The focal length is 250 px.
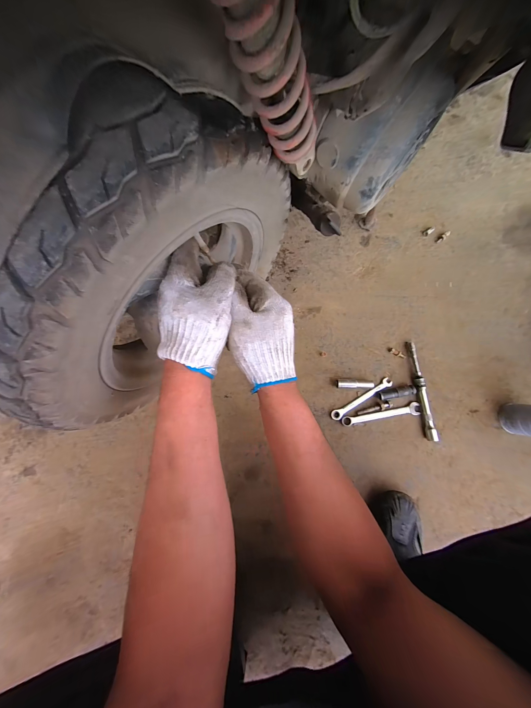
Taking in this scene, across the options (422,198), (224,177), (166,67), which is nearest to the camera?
(166,67)

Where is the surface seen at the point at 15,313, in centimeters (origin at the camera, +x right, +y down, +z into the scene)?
(-14.7, -2.4, 14.7)

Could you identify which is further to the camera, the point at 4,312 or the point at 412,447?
the point at 412,447

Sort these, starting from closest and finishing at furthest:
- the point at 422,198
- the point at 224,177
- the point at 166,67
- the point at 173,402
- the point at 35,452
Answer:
1. the point at 166,67
2. the point at 224,177
3. the point at 173,402
4. the point at 35,452
5. the point at 422,198

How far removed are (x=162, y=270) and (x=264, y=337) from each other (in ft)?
0.423

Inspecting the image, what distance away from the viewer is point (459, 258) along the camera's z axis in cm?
62.5

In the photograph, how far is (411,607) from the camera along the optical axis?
225 millimetres

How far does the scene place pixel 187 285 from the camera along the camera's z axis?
9.87 inches

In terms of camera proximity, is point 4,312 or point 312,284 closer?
point 4,312

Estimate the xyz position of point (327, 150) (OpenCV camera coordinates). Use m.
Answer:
(0.066, -0.217, 0.268)

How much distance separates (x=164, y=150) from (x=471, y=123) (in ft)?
3.172

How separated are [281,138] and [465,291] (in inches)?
24.43

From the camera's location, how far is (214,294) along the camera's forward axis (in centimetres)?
24.5

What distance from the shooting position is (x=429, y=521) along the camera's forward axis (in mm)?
527

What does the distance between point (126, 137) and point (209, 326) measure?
13.9 centimetres

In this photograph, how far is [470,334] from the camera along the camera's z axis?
1.930ft

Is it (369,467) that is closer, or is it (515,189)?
(369,467)

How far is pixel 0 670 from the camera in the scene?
45.7 centimetres

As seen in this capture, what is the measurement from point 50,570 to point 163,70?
77.5cm

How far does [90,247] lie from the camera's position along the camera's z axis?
0.151 m

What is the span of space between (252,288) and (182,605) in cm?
28.7

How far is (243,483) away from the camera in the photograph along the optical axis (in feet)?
1.756

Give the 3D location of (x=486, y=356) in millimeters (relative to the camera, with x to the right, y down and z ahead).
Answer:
(513, 6, 581)
